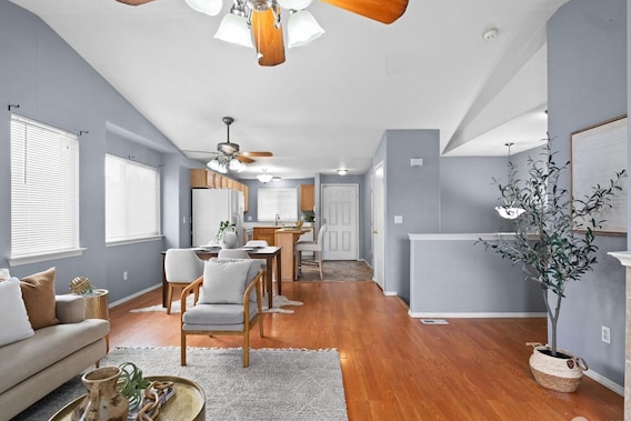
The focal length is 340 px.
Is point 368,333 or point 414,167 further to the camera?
point 414,167

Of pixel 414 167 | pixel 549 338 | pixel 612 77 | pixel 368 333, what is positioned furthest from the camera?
pixel 414 167

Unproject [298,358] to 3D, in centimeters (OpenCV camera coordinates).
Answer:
(-14, 124, 285)

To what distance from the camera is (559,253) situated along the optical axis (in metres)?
2.36

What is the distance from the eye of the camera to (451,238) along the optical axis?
13.1 ft

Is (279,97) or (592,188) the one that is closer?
(592,188)

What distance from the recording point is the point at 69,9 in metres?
2.93

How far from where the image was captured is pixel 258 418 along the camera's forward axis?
2.04 metres

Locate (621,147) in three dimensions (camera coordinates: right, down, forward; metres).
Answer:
(2.09, -0.43, 2.31)

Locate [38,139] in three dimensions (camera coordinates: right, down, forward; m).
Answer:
(-2.66, -0.68, 3.24)

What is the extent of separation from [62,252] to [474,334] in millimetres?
4267

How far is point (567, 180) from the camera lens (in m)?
2.83

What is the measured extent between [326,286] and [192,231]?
277cm

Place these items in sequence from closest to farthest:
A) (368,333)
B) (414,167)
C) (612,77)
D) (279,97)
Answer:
(612,77), (368,333), (279,97), (414,167)

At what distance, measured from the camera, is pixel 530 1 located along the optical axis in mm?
2716

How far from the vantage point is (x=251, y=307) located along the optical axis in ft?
9.90

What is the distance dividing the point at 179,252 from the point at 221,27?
296cm

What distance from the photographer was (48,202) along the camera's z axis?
3.38 metres

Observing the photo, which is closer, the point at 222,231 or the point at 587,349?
the point at 587,349

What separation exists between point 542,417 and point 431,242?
6.98ft

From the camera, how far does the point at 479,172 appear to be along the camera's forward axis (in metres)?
6.71

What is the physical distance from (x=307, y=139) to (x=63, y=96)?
3.23 meters

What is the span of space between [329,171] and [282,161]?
1690 millimetres
